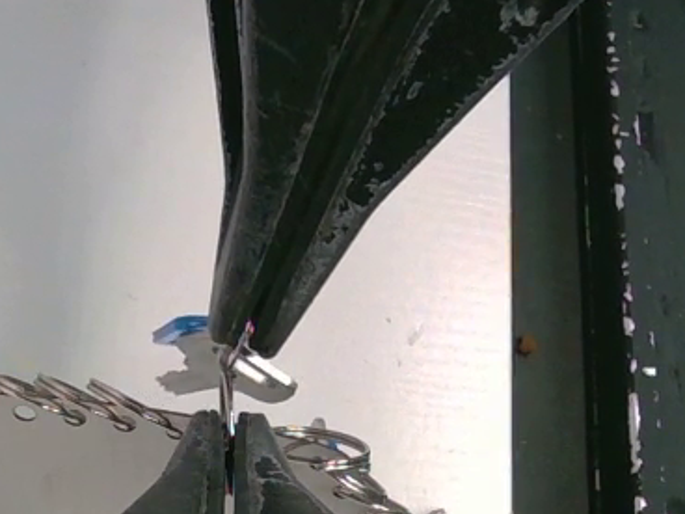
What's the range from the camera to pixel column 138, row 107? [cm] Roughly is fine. 30 centimeters
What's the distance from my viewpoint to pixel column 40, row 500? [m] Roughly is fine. 0.16 meters
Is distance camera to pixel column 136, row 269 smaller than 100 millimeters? no
